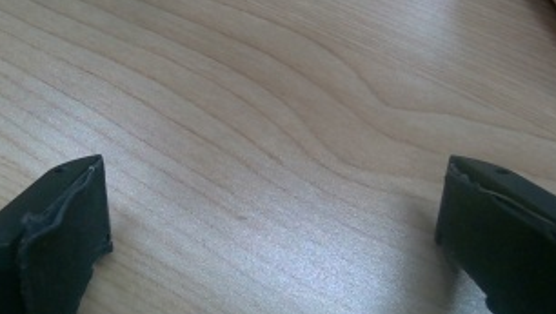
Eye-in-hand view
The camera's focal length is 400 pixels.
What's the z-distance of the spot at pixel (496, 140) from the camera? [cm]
12.1 centimetres.
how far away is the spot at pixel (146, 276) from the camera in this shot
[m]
0.094 metres.
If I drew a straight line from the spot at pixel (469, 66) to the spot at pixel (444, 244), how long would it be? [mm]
64 millimetres.
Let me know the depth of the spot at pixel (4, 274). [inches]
2.1 inches.
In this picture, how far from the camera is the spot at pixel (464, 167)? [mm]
84 millimetres.
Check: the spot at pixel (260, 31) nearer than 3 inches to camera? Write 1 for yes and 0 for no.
0
